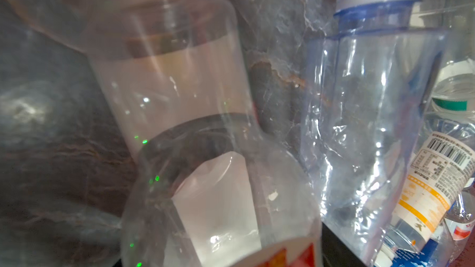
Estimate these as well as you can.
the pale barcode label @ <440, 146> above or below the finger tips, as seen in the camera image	Above.
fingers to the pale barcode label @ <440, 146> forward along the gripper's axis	7.3 centimetres.
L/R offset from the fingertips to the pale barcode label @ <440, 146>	Right: 18.3 centimetres.
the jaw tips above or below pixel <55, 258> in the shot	Above.
